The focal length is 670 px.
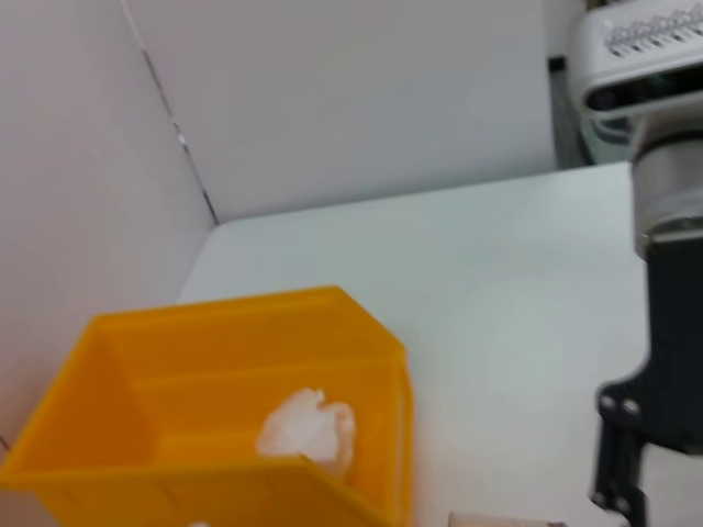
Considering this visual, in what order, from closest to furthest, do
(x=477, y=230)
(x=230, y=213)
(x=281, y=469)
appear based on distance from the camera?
(x=281, y=469)
(x=477, y=230)
(x=230, y=213)

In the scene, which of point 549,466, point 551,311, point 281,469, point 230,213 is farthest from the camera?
point 230,213

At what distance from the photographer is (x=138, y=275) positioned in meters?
0.626

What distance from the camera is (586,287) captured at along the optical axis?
56.1 centimetres

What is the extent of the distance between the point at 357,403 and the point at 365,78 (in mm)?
359

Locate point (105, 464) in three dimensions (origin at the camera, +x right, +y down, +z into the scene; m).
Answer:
(-0.160, 0.135, 0.456)

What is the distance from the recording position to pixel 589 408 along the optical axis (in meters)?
0.462

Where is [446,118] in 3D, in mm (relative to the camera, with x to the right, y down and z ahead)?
(108, -156, 708)

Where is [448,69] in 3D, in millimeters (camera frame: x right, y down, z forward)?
(106, -198, 678)

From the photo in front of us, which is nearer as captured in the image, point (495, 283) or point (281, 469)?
point (281, 469)

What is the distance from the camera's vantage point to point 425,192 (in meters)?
0.745

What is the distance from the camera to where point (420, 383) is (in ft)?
1.701

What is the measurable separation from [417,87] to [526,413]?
0.365 meters

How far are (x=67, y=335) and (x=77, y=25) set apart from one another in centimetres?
26.8

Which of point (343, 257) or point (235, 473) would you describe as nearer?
point (235, 473)

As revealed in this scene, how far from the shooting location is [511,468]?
439mm

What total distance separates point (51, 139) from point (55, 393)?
21.2cm

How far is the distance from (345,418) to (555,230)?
300 millimetres

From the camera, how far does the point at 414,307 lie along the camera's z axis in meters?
0.592

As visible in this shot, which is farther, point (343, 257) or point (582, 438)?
point (343, 257)

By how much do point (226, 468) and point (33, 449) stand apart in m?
0.133

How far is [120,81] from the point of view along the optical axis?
2.086 ft

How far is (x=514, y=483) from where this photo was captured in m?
0.430
